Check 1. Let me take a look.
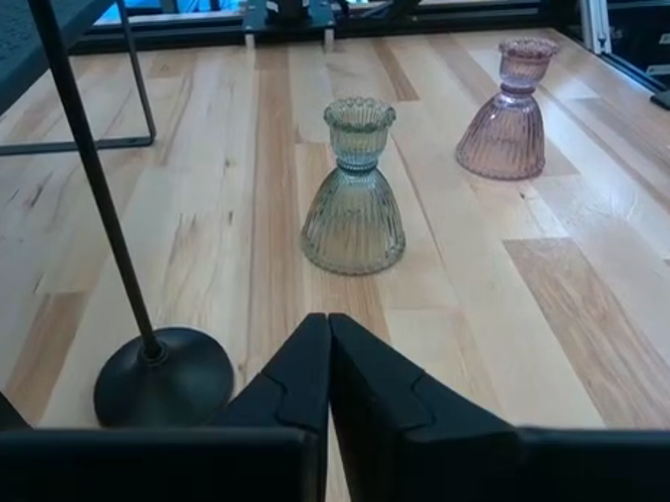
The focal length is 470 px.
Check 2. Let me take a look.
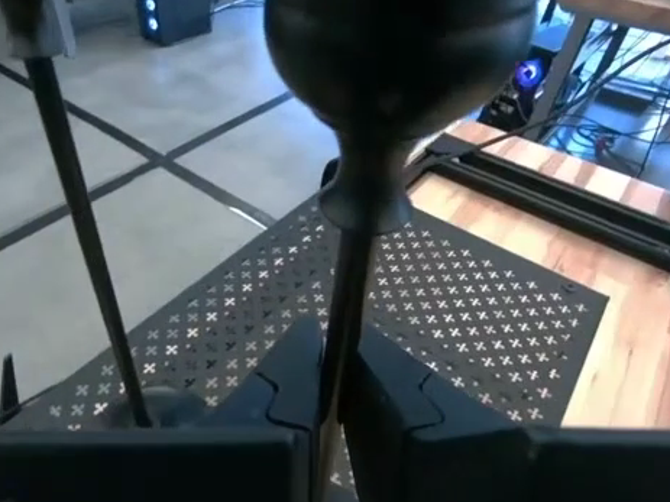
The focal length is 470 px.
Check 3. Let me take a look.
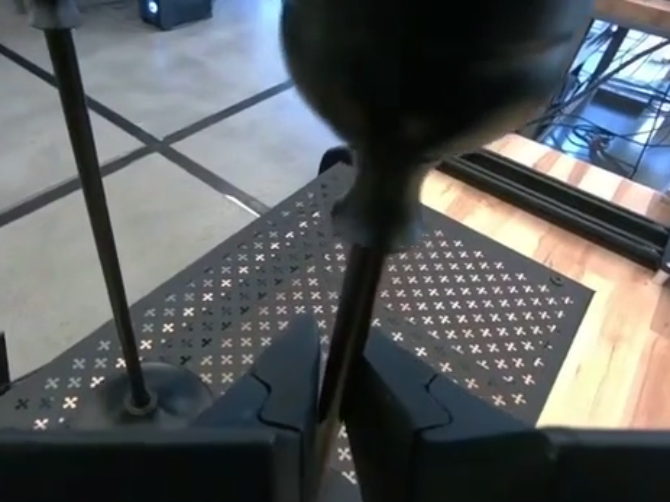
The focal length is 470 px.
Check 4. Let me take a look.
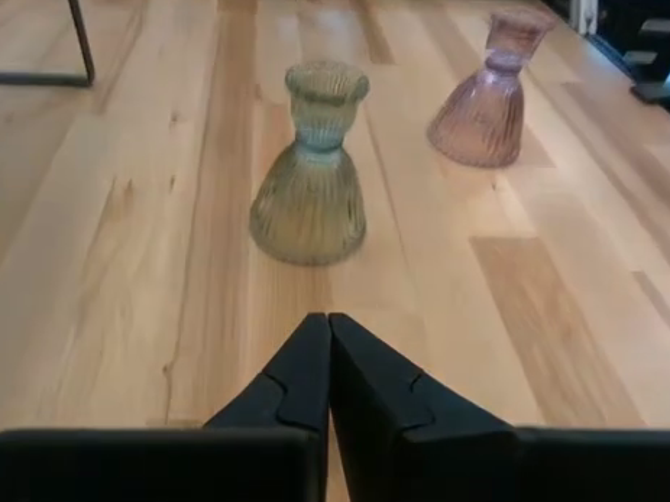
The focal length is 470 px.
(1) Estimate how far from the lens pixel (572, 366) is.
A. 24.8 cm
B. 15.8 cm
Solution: A
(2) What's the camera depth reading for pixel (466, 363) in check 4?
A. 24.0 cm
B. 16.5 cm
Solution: A
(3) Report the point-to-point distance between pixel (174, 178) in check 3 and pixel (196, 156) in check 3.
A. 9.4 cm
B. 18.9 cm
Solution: B
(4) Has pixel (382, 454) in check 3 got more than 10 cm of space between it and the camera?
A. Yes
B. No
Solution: B
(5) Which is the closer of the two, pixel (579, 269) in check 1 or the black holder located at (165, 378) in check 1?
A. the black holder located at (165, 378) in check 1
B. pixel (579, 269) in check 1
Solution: A
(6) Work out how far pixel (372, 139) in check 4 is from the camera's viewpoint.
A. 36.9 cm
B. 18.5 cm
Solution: A
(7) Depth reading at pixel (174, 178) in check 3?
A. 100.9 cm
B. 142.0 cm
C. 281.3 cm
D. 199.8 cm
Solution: D
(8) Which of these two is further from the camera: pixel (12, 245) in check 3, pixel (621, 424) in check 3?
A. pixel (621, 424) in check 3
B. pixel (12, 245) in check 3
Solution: B
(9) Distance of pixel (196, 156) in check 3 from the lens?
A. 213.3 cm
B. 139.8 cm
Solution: A
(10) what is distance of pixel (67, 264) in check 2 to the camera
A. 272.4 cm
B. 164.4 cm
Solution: B
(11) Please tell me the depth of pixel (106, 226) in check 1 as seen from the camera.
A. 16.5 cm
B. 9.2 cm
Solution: A
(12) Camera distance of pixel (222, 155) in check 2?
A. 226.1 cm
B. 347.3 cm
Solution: A
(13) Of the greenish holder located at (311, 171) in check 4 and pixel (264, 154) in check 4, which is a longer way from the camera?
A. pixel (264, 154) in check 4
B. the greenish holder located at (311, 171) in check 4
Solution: A
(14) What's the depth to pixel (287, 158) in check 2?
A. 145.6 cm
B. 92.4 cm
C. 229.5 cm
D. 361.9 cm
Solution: C
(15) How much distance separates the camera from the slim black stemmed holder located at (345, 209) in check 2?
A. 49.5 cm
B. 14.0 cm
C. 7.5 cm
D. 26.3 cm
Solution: C
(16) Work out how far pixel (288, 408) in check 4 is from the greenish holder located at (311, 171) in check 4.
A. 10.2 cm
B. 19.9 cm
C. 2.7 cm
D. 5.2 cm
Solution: B
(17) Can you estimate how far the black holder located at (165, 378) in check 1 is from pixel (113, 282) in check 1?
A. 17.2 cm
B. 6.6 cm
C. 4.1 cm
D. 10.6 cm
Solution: D
